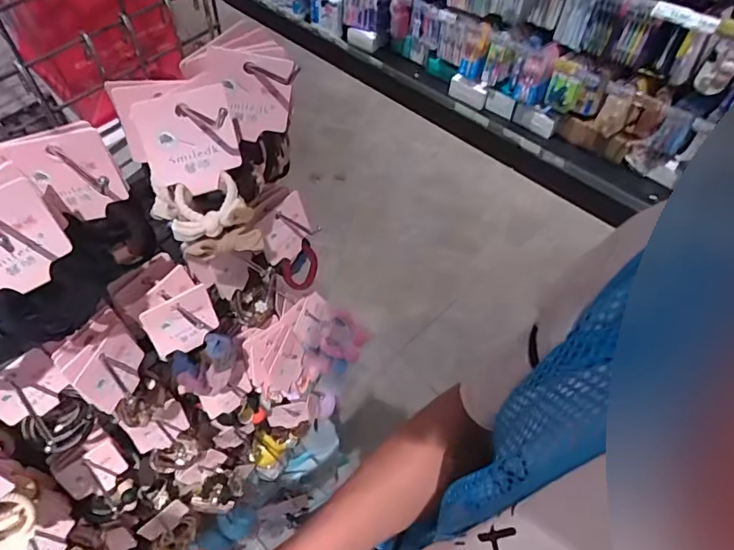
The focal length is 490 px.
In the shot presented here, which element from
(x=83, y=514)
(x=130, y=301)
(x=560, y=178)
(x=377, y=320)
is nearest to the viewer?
(x=130, y=301)

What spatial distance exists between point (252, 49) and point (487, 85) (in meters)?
2.042

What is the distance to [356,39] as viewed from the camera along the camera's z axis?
2.484 m

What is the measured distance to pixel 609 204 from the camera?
6.822ft

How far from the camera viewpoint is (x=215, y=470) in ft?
1.951

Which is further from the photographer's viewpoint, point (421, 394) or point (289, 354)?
point (421, 394)

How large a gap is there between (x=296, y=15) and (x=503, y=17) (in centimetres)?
111.8

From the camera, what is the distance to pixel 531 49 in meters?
1.915

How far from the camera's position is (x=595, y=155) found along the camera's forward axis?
2.155 m

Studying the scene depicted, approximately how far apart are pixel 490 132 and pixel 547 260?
2.108 ft

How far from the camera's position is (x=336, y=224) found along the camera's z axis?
2.150 m

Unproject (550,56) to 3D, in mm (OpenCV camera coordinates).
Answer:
(676, -828, 1935)

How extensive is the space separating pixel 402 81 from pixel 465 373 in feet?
4.905

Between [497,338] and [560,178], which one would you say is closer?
[497,338]

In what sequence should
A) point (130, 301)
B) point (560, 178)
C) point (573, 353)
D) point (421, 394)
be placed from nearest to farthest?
point (573, 353) < point (130, 301) < point (421, 394) < point (560, 178)

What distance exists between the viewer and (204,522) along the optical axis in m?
0.686

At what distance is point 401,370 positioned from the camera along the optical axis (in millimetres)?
1619

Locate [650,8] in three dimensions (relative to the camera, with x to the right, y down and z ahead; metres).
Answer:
(0.875, -0.841, 1.655)

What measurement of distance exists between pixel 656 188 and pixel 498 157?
593mm

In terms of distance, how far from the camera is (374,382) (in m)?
1.598

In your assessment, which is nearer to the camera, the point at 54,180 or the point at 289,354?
the point at 54,180

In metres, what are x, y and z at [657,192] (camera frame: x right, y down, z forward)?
(1.081, -0.316, 2.015)

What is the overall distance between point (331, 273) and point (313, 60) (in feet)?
4.456
